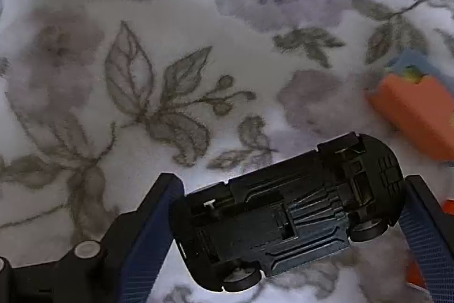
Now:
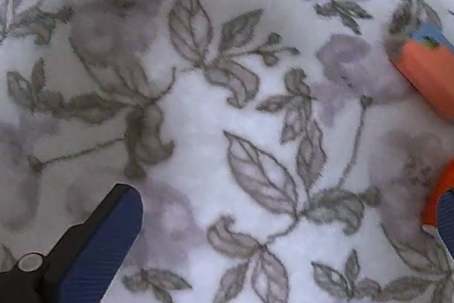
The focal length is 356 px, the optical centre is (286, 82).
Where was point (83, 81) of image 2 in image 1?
[22, 142]
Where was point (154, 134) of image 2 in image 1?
[97, 200]
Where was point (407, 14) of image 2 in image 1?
[386, 39]
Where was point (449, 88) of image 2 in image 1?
[436, 128]
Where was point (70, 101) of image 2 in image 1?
[11, 164]
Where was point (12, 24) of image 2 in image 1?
out of view
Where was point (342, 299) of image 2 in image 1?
out of view
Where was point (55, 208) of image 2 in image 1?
hidden
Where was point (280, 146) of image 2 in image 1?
hidden
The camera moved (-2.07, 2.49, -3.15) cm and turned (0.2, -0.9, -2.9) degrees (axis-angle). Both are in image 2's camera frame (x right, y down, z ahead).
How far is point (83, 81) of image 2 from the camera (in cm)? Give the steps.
Match in image 1: (22, 142)
Lens distortion: too large to triangulate
Depth ≈ 17.8 cm
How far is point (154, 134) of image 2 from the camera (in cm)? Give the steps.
Match in image 1: (97, 200)
Lens distortion: too large to triangulate
Depth ≈ 18.0 cm
